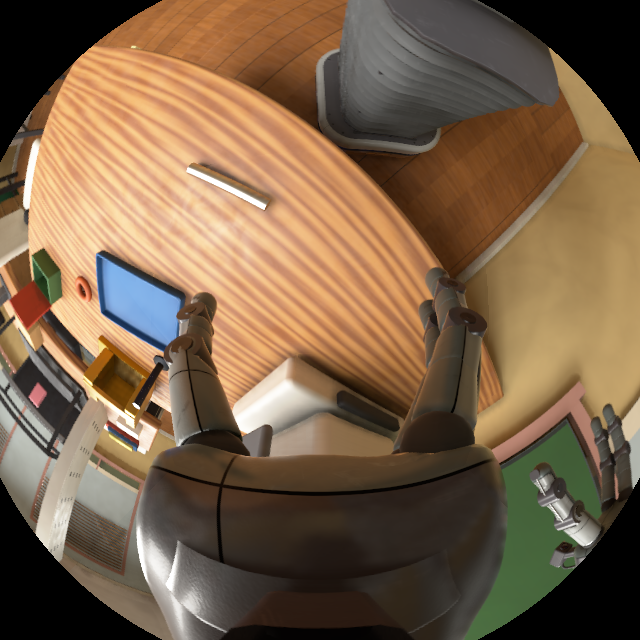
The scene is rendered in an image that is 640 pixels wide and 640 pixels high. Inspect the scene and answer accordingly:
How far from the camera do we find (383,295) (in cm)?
35.6

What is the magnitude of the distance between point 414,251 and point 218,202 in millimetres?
314

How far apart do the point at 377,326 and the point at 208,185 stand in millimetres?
377

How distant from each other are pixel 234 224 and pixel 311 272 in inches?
5.65

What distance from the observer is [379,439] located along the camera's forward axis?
44.7cm

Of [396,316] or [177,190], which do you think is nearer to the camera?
[177,190]

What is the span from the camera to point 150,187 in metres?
0.23

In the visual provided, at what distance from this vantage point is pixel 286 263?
324mm

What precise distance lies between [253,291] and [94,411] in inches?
46.82

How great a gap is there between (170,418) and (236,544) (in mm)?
3318

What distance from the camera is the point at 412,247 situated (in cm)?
30.5

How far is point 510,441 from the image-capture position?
430 mm

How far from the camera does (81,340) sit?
44.0 centimetres

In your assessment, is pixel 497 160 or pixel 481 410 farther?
pixel 497 160

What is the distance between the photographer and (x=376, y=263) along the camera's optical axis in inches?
12.72

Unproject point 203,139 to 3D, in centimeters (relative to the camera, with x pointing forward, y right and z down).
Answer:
(20.3, -17.1, -26.5)

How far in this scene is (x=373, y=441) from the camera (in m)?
0.43

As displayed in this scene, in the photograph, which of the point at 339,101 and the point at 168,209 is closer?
the point at 168,209

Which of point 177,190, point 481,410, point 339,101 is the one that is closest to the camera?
point 177,190

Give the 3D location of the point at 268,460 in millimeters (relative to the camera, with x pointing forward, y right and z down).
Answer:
(36, -10, 28)

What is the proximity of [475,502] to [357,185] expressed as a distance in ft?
1.06

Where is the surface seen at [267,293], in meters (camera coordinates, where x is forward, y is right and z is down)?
(0.354, -0.089, -0.045)

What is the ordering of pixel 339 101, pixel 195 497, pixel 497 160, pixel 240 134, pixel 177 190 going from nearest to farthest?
pixel 195 497 → pixel 240 134 → pixel 177 190 → pixel 339 101 → pixel 497 160
